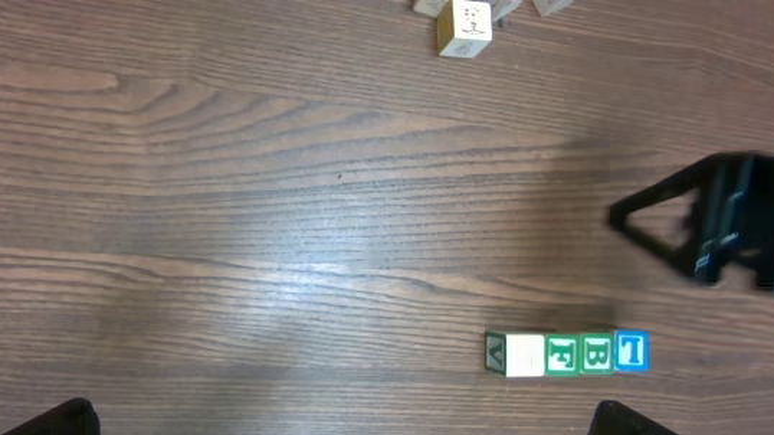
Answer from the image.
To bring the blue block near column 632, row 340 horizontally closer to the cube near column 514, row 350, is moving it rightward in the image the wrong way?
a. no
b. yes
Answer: b
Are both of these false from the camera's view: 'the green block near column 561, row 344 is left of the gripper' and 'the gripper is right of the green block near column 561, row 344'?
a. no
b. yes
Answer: b
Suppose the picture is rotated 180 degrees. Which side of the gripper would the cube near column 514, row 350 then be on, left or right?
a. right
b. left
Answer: b
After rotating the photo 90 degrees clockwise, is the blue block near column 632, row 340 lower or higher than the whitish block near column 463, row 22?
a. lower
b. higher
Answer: a
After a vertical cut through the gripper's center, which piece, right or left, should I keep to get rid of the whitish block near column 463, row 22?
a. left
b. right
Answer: a
